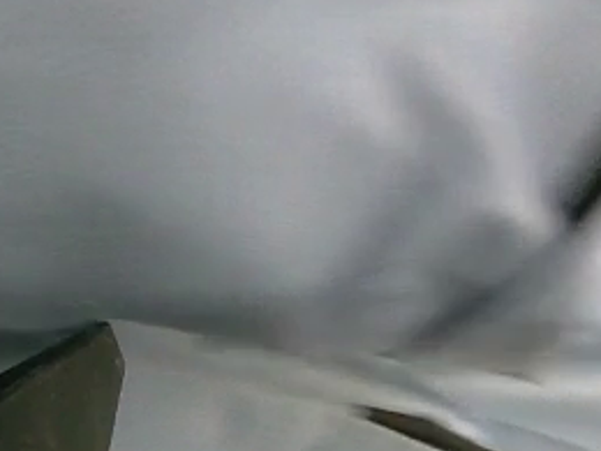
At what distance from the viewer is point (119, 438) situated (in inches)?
6.60

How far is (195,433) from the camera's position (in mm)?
176

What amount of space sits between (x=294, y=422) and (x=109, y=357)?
0.173ft

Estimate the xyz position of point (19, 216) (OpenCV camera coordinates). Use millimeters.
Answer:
(-40, -1, 138)

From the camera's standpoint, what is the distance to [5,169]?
134 mm

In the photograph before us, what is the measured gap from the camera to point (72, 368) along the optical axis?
135 mm

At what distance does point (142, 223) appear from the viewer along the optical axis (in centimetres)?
14.8

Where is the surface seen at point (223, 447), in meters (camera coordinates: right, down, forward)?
(-0.015, 0.044, 0.181)

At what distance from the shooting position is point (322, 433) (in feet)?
0.632

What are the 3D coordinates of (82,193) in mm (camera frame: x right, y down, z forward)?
(-32, -5, 141)

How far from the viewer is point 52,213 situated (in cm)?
14.0

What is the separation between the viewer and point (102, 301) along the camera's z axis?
15.1 cm

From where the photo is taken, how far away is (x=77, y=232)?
0.143 m
